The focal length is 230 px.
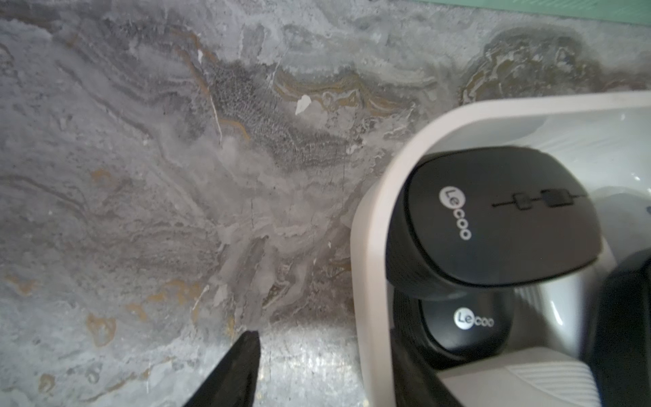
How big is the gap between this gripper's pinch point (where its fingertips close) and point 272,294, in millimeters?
42

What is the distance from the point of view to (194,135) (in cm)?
12.6

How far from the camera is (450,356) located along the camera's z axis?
113mm

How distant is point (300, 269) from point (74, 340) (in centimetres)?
11.8

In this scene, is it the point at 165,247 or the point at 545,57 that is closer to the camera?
the point at 165,247

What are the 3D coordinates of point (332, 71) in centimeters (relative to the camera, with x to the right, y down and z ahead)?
(0.7, -7.7, 13.6)

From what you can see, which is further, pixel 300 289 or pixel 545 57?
pixel 545 57

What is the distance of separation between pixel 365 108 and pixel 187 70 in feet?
0.336

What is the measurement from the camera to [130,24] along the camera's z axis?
123 mm

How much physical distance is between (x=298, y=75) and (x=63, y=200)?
0.138 metres

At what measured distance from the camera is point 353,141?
135 millimetres

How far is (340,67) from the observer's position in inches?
5.38

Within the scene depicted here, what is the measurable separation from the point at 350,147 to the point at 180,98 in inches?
3.87

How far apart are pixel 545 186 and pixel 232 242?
0.146 meters

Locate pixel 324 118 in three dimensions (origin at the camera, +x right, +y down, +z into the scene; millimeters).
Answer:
(3, -49, 134)

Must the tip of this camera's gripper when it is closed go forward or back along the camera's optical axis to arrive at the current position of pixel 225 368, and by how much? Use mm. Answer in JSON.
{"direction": "back", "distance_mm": 25}

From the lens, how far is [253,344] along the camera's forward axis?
0.087m

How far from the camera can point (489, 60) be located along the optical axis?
147mm

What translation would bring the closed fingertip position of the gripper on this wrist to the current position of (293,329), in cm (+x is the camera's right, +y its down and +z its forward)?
(-1.5, 1.3, 3.3)

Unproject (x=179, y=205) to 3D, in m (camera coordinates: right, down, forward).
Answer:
(-0.076, -0.002, 0.123)

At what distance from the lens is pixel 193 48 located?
0.417 feet

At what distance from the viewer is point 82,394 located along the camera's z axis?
11.4cm

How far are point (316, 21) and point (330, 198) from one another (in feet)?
0.326

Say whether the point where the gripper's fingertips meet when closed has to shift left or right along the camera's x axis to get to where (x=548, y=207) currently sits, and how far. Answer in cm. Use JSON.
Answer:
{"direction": "right", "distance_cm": 9.0}
